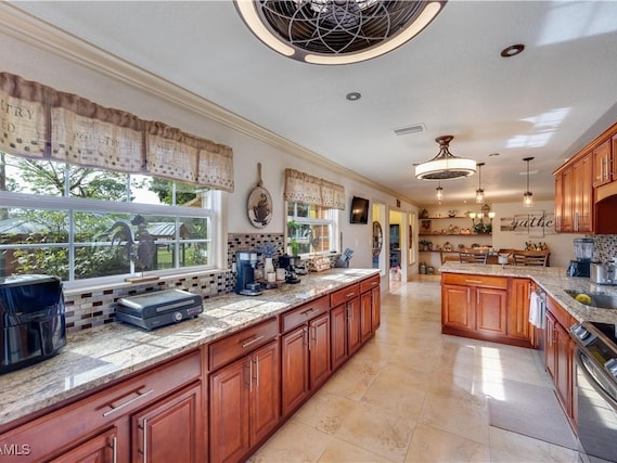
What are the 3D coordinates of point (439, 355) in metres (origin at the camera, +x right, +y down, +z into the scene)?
(1.47, 1.39, 3.20)

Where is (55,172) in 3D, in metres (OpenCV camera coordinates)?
(-1.39, -0.32, 1.51)

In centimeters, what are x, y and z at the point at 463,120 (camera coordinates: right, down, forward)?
(138, -99, 255)

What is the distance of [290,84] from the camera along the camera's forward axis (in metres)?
1.90

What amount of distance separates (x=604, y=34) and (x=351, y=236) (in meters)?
3.62

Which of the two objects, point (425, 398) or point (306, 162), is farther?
point (306, 162)

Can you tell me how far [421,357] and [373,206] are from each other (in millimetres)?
3668

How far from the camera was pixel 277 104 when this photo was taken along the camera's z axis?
2201 millimetres

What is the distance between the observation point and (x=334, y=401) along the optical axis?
231cm

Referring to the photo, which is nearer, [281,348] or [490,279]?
[281,348]

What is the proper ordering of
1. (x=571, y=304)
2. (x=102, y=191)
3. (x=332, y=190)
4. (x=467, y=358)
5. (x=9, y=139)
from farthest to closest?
(x=332, y=190)
(x=467, y=358)
(x=571, y=304)
(x=102, y=191)
(x=9, y=139)

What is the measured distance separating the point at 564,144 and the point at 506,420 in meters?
3.06

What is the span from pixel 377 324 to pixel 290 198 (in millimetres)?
2047

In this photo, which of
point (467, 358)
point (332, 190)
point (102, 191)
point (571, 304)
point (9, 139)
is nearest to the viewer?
point (9, 139)

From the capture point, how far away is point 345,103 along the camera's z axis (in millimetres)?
2196

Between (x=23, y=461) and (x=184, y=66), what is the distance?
1899 millimetres

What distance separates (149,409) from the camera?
1.15 metres

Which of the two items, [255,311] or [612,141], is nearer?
[255,311]

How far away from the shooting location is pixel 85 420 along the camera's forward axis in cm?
96

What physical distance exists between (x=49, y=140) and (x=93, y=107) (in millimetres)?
302

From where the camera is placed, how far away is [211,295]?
222 cm

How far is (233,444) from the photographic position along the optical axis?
1560mm

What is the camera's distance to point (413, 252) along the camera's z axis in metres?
9.04
